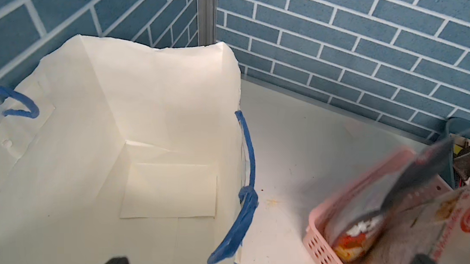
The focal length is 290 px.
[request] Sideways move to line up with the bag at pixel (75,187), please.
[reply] left by 23.2 cm
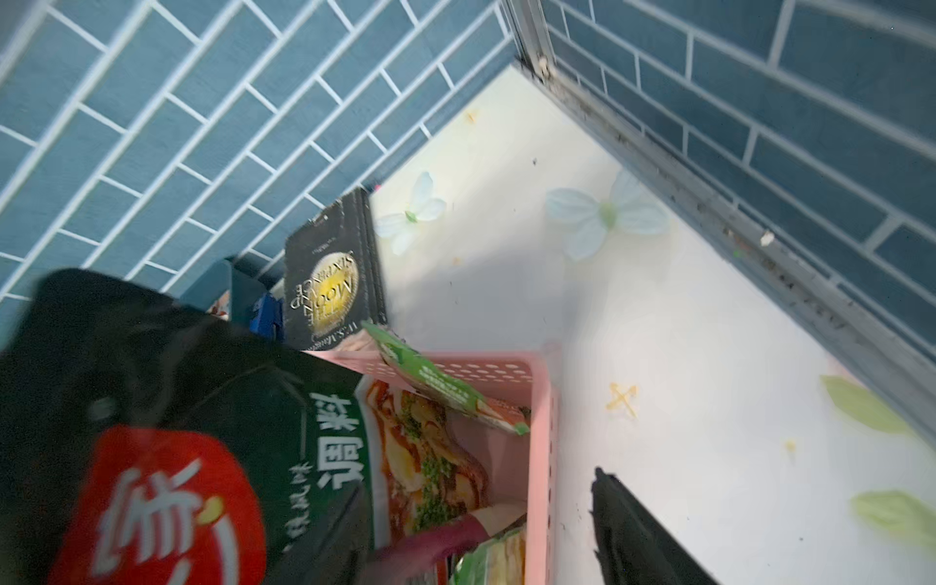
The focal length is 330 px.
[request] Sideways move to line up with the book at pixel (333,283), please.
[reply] left by 18.4 cm
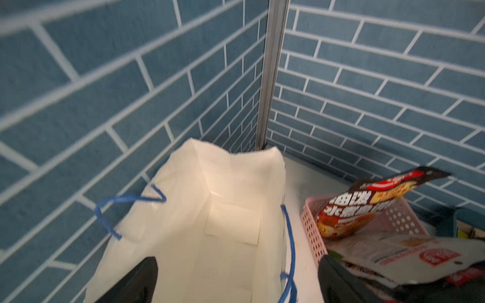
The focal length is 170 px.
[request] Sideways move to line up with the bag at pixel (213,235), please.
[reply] left by 6.6 cm
